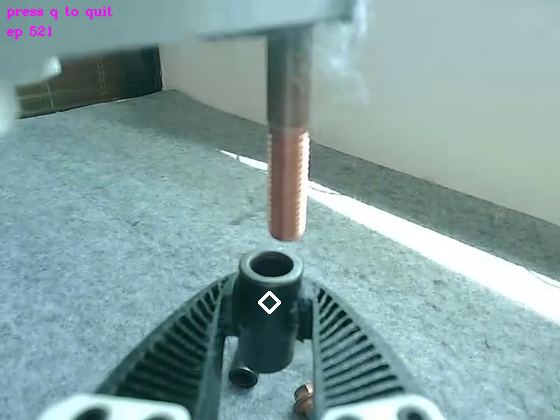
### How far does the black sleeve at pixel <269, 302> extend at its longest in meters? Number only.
0.038

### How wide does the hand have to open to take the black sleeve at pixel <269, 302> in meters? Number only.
0.019

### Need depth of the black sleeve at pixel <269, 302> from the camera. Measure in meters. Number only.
0.109

